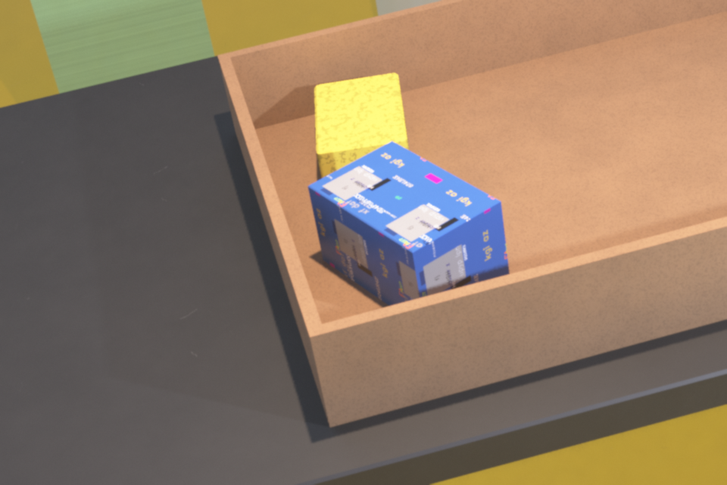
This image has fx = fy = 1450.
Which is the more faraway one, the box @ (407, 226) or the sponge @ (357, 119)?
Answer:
Looks like the sponge.
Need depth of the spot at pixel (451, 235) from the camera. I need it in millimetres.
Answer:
About 967 mm.
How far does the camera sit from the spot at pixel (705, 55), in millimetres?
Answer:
Somewhere near 1232 mm.
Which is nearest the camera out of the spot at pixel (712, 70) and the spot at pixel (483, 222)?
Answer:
It looks like the spot at pixel (483, 222) is nearer.
